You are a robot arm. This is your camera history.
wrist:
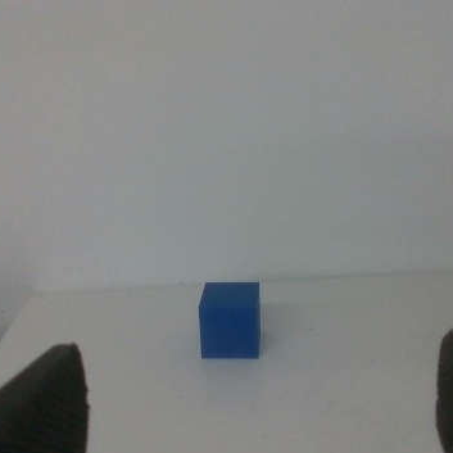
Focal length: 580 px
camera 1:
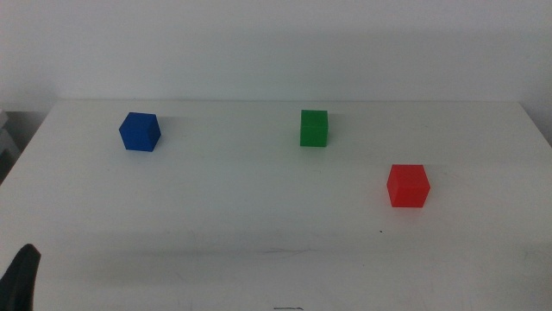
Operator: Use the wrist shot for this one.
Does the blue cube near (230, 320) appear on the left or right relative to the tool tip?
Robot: left
